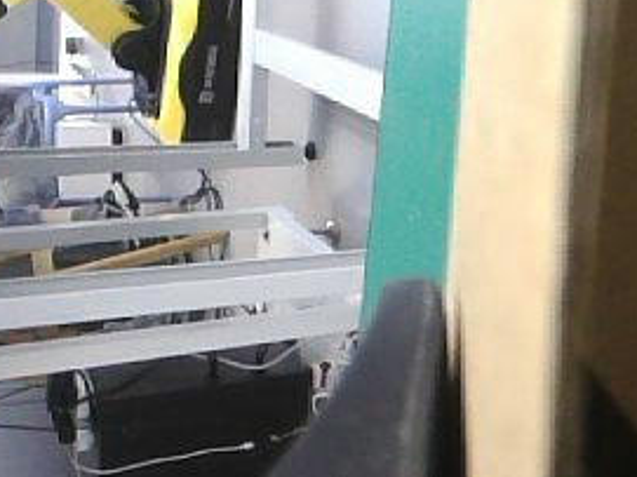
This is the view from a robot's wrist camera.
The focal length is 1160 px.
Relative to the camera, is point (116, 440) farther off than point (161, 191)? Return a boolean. false
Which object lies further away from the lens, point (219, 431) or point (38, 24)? point (38, 24)
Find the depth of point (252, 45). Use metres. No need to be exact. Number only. 3.0
